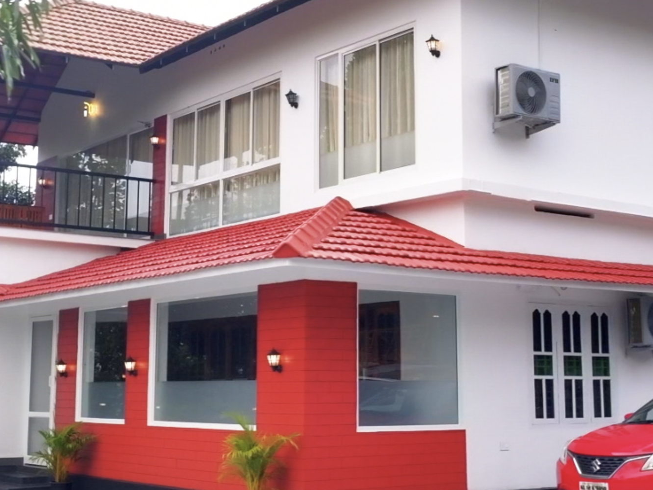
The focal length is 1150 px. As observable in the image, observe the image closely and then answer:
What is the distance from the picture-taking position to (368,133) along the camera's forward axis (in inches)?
497

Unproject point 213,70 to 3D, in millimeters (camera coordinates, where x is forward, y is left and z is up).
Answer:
(15079, 1483, 2304)

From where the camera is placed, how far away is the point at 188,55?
49.6 ft

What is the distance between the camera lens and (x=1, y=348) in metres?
15.5

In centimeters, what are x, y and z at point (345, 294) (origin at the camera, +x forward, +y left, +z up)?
(1117, -18, -48)

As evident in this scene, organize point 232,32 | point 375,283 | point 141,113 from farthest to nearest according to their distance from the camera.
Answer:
point 141,113, point 232,32, point 375,283

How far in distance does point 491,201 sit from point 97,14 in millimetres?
8003

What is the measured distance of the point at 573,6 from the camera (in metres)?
12.7

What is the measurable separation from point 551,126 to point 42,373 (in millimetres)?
7730

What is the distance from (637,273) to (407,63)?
3.37 metres

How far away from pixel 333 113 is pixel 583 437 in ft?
15.6

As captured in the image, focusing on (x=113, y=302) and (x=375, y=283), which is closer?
(x=375, y=283)

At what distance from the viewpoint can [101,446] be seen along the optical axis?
45.7 feet

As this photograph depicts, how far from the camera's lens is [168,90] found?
52.7 ft

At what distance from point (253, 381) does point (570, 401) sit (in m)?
3.54

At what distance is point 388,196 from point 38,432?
21.0ft

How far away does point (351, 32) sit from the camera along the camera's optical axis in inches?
508

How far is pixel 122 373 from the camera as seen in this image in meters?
13.9

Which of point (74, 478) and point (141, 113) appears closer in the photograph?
point (74, 478)

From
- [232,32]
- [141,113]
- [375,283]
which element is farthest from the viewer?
[141,113]

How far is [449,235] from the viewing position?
11.6m

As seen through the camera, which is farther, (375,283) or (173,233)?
(173,233)

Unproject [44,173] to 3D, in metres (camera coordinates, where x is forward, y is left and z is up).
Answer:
(17.56, 4.30, 1.10)
